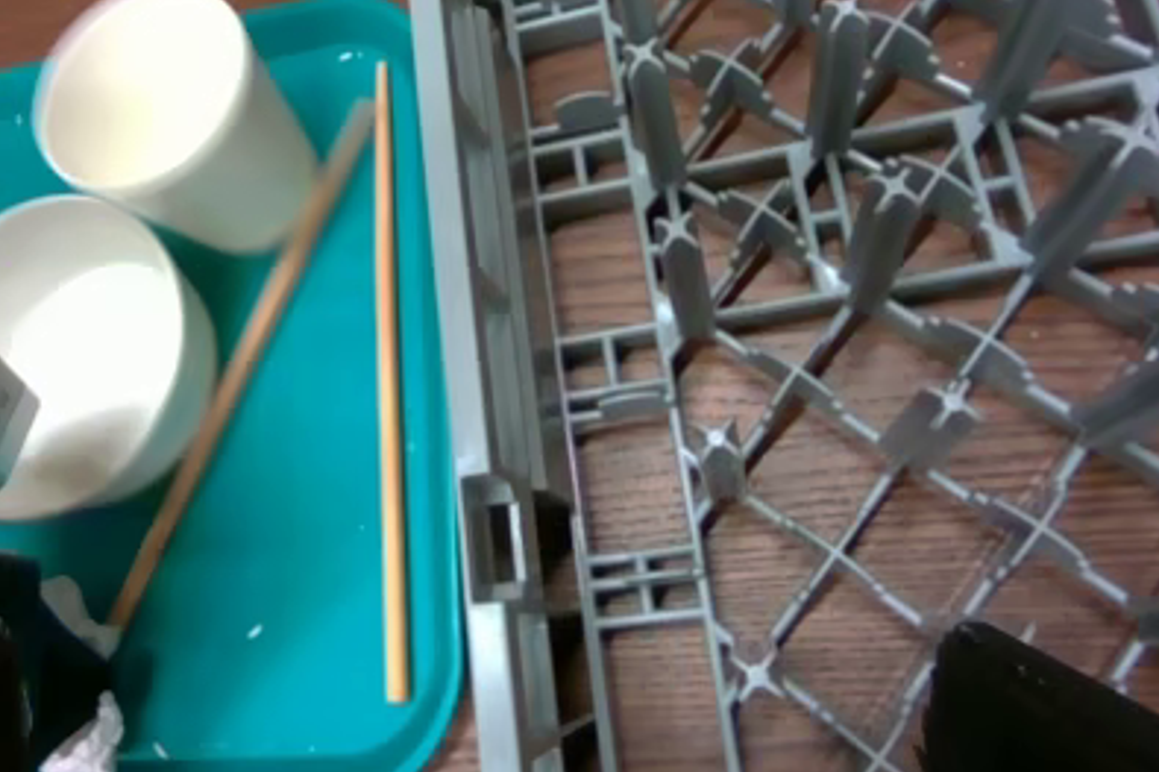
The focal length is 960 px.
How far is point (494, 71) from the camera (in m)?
0.317
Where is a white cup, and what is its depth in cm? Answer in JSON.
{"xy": [171, 136], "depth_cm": 30.3}
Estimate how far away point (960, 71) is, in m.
0.319
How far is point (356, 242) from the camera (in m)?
0.367
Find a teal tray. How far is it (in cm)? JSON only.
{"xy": [250, 661], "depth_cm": 33.1}
